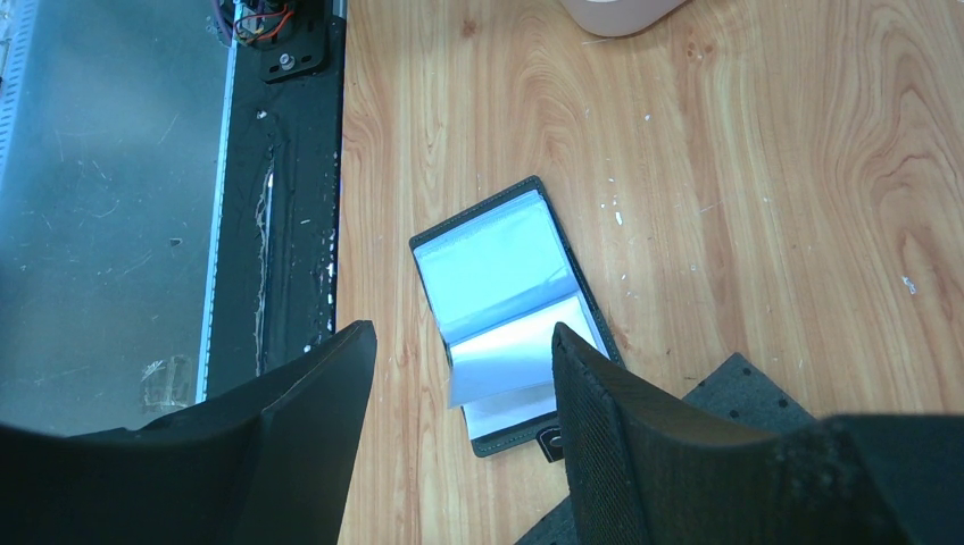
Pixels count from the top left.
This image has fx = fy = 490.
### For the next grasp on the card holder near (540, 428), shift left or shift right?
Hmm, right.

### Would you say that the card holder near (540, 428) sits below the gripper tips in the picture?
Yes.

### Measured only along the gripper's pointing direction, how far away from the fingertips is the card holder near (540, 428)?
3.3 cm or so.

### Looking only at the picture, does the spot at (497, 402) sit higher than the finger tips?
No.

